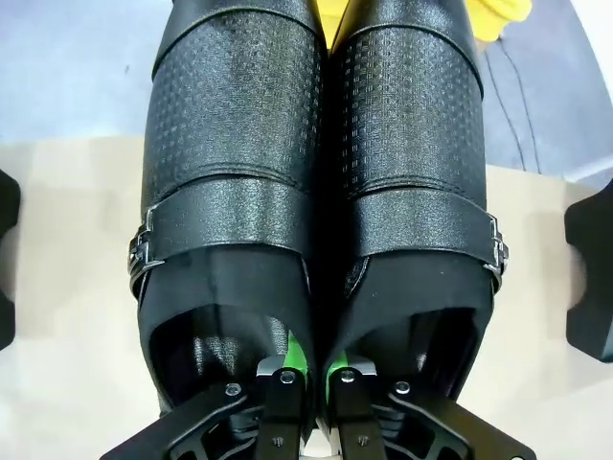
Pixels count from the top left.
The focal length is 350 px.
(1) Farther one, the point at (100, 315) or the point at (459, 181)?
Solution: Probably the point at (100, 315).
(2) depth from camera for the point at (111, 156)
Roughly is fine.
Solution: The camera is 11 in from the point at (111, 156).
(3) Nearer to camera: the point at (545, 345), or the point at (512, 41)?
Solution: The point at (545, 345), by the look of it.
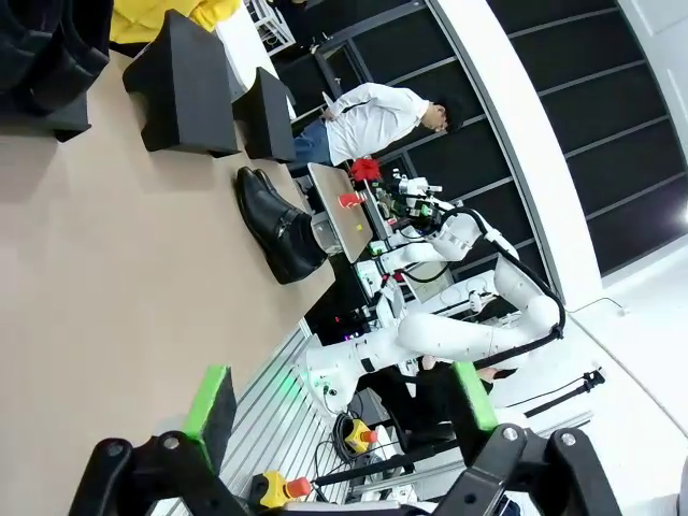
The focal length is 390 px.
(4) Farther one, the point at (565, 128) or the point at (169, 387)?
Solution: Probably the point at (565, 128).
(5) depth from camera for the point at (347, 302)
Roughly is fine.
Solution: The camera is 86 in from the point at (347, 302).
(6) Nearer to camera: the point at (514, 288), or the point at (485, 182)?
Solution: The point at (514, 288), by the look of it.
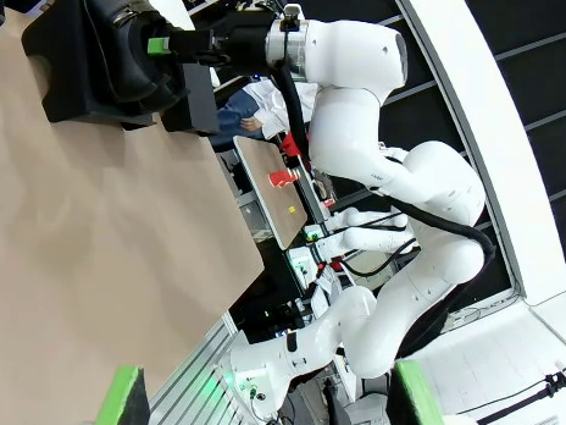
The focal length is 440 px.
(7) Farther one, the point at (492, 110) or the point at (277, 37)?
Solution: Probably the point at (492, 110).
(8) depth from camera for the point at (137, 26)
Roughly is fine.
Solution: The camera is 22 in from the point at (137, 26).
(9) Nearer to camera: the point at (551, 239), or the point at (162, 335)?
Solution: The point at (162, 335), by the look of it.
